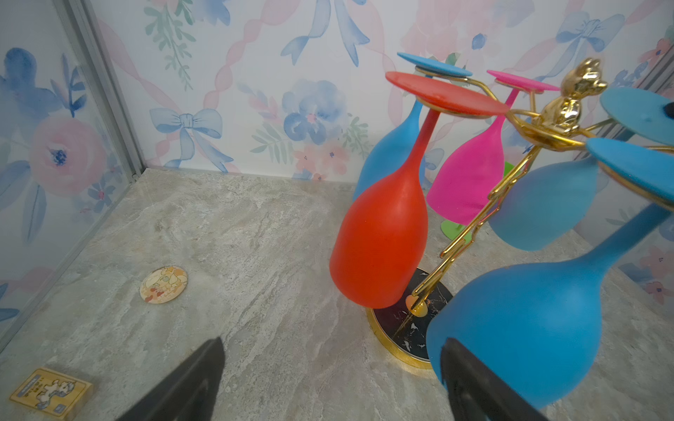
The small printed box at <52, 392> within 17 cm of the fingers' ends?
no
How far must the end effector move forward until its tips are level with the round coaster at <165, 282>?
8.1 in
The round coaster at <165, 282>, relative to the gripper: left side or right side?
left
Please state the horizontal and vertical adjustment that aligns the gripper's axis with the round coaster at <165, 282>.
left by 9.3 in, then down by 5.7 in
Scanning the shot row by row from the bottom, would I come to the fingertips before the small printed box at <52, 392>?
no
